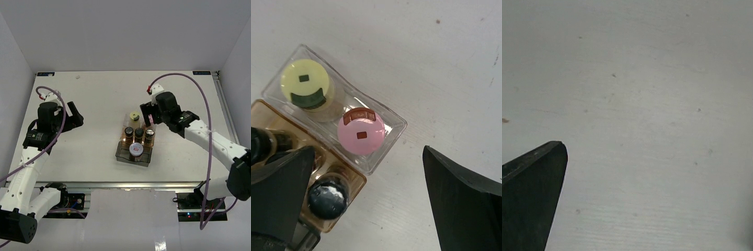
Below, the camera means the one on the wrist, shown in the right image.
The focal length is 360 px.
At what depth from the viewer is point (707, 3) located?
36.5 cm

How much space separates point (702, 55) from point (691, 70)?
0.021m

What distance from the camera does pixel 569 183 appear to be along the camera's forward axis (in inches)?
13.33

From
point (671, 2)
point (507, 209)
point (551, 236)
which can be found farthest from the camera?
point (671, 2)

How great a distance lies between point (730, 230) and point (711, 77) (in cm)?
16.4

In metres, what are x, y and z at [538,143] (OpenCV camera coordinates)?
(-0.079, 0.016, 0.333)

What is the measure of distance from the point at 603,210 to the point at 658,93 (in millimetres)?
125

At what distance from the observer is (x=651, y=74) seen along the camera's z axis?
353mm

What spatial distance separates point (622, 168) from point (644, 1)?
0.549 ft

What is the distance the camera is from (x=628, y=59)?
13.73 inches

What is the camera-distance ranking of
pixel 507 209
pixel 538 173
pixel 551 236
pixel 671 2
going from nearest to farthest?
pixel 507 209 < pixel 538 173 < pixel 551 236 < pixel 671 2

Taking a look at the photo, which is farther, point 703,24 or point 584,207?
point 703,24

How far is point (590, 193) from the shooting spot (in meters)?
0.342

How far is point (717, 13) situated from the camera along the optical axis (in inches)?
14.47

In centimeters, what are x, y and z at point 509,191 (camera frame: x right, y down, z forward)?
(-3.3, 1.9, 10.6)

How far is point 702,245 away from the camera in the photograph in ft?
1.195

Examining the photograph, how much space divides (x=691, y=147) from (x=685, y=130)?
0.019m

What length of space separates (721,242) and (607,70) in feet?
0.700

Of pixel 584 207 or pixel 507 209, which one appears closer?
pixel 507 209

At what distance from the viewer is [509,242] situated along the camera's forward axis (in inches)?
4.24

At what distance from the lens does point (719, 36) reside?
0.368m

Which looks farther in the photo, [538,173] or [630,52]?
[630,52]

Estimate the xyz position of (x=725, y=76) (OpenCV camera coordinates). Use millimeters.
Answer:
(105, -53, 370)
